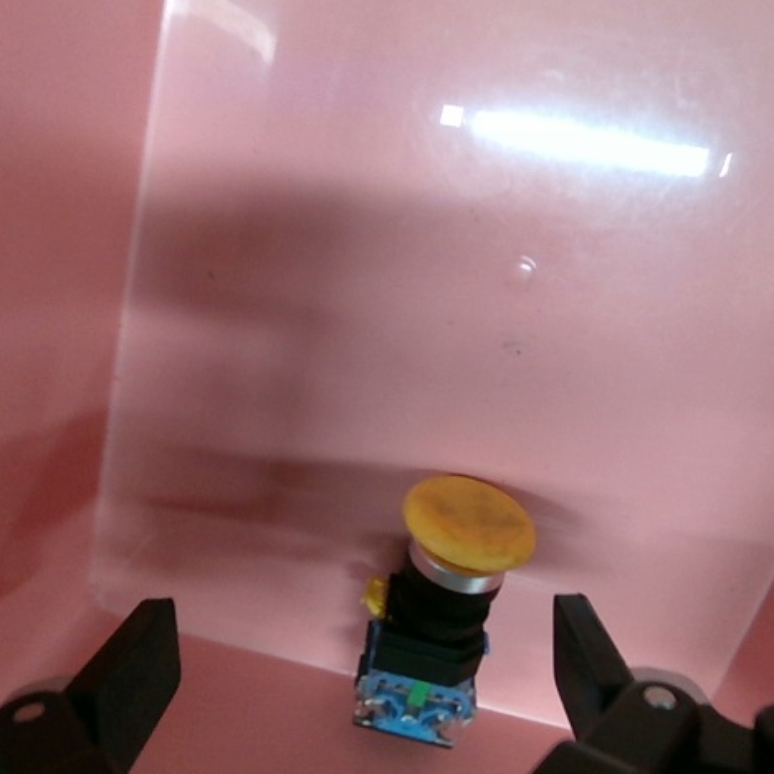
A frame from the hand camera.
1. Need the vertical delta between the gripper's pointing axis and the button @ [445, 624] in end-effector coordinates. Report lengths in centimeters. Number only. Positive means up.
-1.1
2. Is the button @ [445, 624] left or right of the robot hand?
right
3. The button @ [445, 624]: how far in front of the fingers, along the direction the hand points in centimeters? Number only.
1.4
